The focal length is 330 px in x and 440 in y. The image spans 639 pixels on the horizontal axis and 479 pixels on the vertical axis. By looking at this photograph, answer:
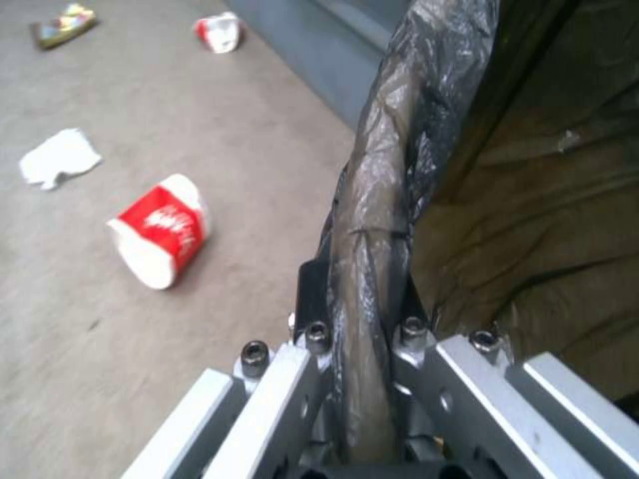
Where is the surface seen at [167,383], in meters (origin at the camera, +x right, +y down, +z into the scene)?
(-0.187, 0.132, 0.410)

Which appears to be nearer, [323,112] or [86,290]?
[86,290]

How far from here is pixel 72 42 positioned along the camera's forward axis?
881 millimetres

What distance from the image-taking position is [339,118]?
2.531 feet

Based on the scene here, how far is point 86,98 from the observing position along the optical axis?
0.743 m

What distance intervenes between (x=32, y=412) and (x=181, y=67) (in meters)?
0.678

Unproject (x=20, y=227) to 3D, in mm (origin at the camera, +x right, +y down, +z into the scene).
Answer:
(-476, -20, 526)

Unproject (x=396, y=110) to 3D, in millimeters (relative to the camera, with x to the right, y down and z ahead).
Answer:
(33, -41, 134)

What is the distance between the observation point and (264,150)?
68.2cm

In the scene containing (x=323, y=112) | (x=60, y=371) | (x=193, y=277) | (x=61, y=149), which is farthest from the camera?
(x=323, y=112)

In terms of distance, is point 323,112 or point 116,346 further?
point 323,112

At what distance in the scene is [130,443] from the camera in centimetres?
37.1

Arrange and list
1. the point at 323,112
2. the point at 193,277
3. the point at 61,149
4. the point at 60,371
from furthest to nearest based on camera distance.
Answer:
the point at 323,112, the point at 61,149, the point at 193,277, the point at 60,371

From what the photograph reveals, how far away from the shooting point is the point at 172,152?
0.658 m

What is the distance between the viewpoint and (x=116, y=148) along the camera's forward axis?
0.654 m

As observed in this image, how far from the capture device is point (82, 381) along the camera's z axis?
0.404 meters

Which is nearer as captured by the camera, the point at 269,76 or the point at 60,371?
the point at 60,371

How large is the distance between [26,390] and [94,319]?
0.294ft

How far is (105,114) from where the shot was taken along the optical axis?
28.13 inches

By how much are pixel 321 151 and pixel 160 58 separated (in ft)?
1.673

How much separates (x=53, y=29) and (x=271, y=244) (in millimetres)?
862

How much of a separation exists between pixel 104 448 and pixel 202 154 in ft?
1.406

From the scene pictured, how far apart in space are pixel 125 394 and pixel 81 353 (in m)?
0.080
